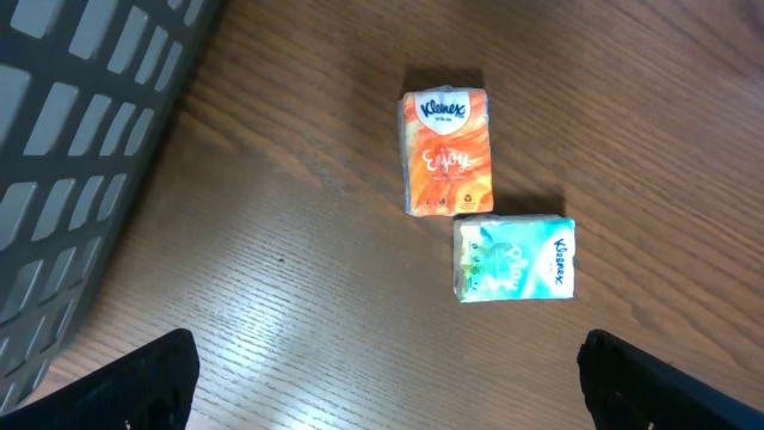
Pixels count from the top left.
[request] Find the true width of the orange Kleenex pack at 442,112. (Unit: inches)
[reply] 2.1 inches
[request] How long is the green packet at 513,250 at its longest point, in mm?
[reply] 74 millimetres
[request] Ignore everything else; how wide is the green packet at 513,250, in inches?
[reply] 2.0 inches
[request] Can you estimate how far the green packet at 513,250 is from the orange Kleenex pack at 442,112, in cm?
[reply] 9.4 centimetres
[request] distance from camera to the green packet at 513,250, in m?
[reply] 0.237 metres
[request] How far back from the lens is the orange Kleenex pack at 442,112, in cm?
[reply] 22.9 centimetres
